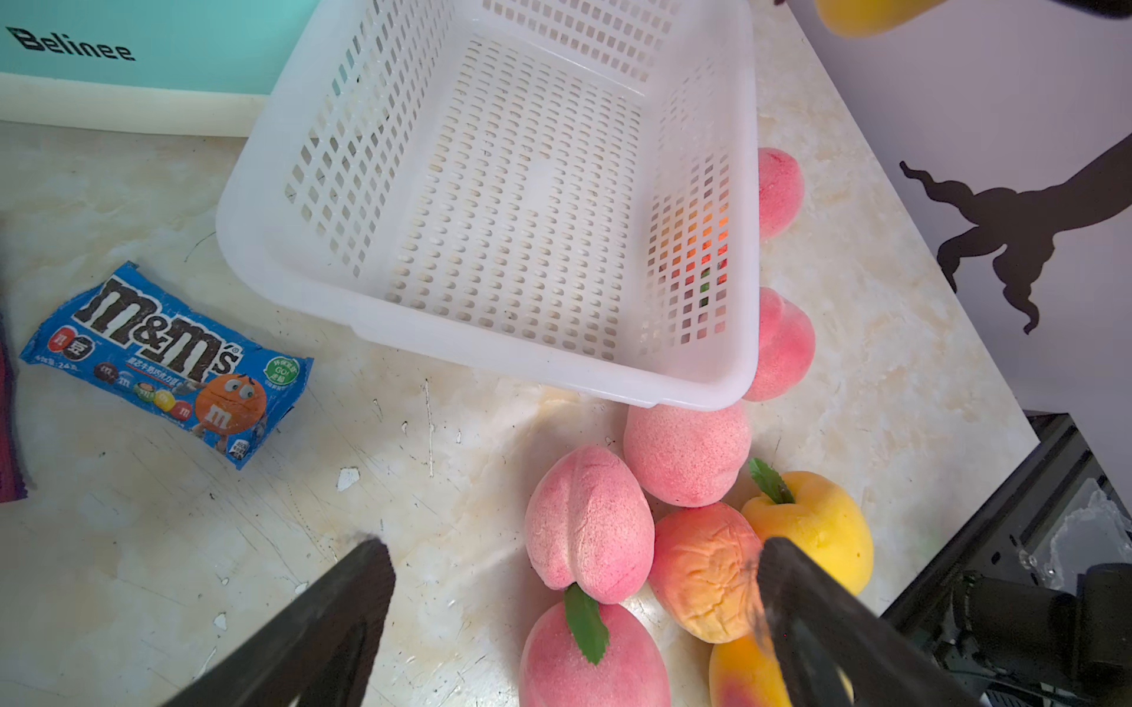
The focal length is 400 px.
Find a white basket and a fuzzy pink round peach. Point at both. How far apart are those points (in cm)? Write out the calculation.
White basket: at (493, 187), depth: about 31.4 cm
Fuzzy pink round peach: at (587, 509), depth: about 20.7 cm
Difference across the image: about 20.8 cm
Depth difference = 31.4 - 20.7 = 10.7 cm
Total distance = sqrt(difference across the image^2 + depth difference^2) = sqrt(20.8^2 + 10.7^2) = 23.4 cm
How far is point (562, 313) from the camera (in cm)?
30.2
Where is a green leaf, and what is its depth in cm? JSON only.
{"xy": [583, 610], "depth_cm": 19.8}
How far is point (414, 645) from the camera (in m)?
0.222
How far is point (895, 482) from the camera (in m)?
0.373
